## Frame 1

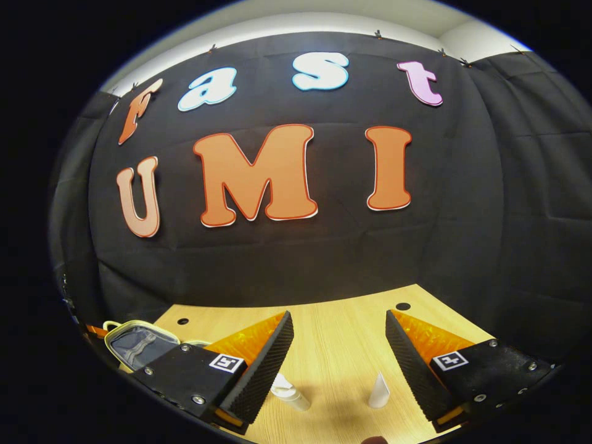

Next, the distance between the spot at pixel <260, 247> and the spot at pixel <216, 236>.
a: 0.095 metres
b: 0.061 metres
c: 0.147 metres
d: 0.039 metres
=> c
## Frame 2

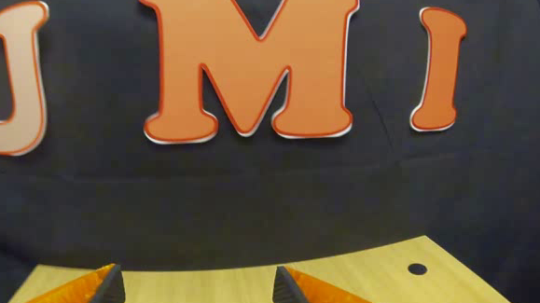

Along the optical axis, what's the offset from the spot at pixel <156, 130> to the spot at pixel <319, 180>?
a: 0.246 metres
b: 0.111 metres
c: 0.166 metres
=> b
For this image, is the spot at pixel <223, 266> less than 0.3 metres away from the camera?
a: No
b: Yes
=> a
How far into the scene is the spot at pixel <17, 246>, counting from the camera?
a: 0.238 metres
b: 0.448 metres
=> b
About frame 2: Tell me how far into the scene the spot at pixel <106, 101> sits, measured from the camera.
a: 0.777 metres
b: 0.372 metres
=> b
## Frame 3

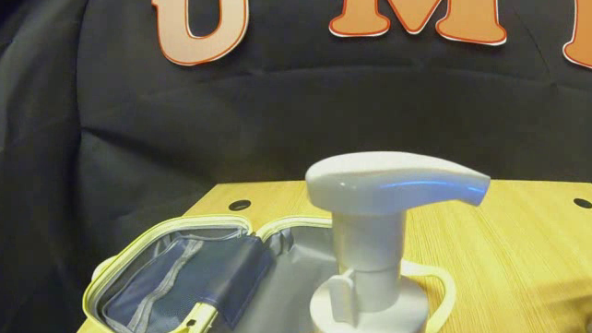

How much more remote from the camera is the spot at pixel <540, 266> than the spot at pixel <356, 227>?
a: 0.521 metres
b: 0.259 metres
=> b
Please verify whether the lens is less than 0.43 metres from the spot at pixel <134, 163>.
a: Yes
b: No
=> b
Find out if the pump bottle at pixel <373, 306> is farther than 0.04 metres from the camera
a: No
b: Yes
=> b
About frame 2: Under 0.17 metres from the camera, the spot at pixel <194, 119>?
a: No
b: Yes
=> a
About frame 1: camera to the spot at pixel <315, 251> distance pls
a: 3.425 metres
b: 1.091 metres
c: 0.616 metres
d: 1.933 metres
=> c
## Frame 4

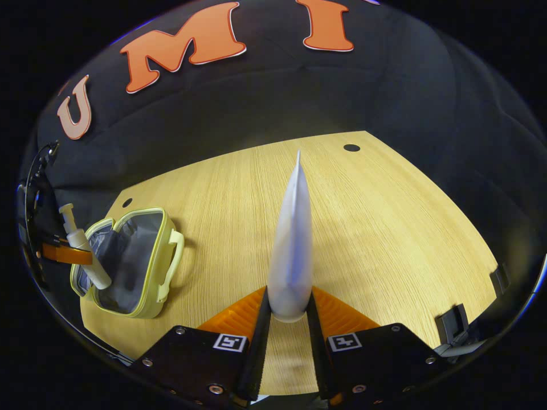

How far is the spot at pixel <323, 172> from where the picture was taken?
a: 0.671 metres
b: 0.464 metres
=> b
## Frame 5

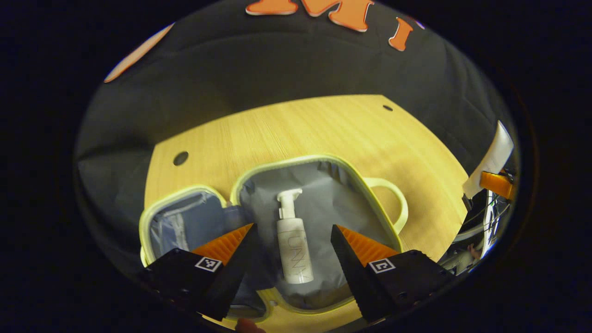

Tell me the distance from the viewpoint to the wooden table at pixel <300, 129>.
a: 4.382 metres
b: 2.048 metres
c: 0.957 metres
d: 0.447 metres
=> d
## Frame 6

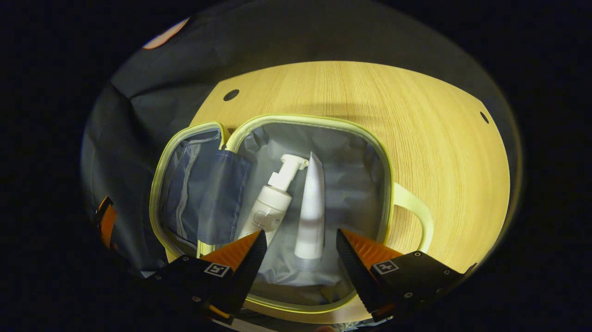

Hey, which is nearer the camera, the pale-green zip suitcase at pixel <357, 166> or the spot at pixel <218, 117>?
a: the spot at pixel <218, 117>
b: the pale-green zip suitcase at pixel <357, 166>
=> b
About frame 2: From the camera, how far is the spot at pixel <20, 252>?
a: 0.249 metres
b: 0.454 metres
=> b
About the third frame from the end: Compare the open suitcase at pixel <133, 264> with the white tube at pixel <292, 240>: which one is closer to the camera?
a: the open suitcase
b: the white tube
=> b
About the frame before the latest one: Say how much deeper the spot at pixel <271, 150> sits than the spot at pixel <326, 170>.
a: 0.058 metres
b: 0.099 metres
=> b
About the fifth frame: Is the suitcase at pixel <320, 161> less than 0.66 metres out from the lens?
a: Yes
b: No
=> a
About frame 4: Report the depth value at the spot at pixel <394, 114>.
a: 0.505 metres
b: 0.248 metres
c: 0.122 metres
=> a
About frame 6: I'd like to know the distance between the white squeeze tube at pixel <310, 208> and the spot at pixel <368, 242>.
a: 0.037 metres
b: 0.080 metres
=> b
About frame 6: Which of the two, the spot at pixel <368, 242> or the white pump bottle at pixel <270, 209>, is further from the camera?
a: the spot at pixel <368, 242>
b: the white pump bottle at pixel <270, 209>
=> b
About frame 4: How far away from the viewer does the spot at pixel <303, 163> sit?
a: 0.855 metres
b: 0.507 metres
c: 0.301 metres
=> b
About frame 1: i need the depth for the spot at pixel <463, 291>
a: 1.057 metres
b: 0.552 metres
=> b
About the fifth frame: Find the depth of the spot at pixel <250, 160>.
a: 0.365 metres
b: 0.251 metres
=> a
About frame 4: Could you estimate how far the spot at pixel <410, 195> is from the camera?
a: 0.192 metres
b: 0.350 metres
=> b
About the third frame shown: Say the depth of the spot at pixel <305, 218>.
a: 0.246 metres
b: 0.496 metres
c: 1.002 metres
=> b
